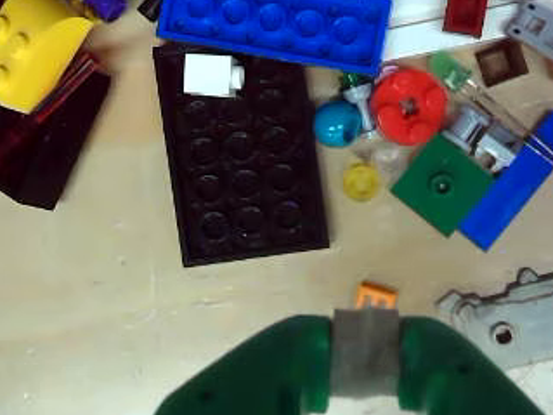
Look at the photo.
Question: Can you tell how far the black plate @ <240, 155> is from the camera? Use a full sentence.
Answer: The depth of the black plate @ <240, 155> is 199mm.

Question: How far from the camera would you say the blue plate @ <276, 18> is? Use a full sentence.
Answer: Seen from the camera, the blue plate @ <276, 18> lies at a depth of 187mm.

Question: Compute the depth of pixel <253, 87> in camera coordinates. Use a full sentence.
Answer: The depth of pixel <253, 87> is 196mm.

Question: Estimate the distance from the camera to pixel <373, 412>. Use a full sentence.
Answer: Pixel <373, 412> has a depth from the camera of 192mm.

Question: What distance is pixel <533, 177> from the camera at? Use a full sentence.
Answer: Pixel <533, 177> is at a depth of 183mm.

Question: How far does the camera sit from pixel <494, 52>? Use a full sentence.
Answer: From where the picture was taken, pixel <494, 52> is about 186mm away.

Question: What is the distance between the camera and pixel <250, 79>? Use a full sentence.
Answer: By my estimate, pixel <250, 79> is 196mm from the camera.

